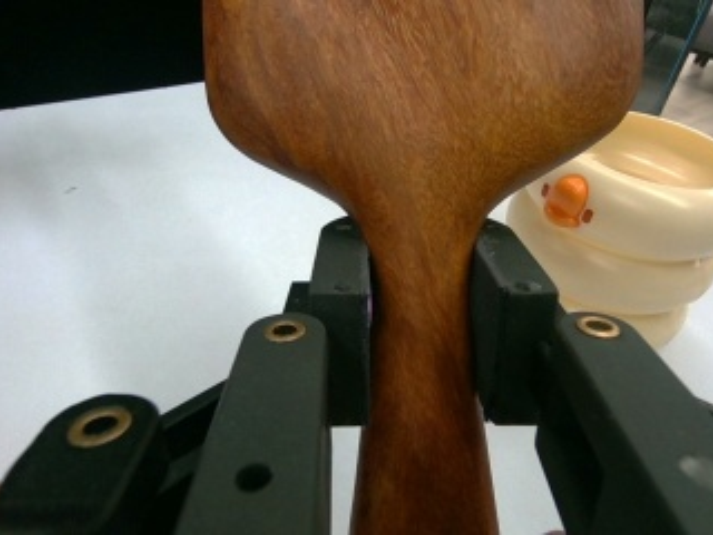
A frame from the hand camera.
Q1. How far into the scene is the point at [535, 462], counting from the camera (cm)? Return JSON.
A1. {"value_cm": 20.1}

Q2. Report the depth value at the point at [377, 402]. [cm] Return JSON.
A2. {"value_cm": 8.2}

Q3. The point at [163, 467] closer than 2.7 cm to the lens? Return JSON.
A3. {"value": false}

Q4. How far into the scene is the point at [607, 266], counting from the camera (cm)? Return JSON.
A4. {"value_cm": 20.6}

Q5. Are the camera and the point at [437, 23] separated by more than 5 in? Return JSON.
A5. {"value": false}

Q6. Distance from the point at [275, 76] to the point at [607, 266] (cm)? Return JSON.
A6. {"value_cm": 18.0}

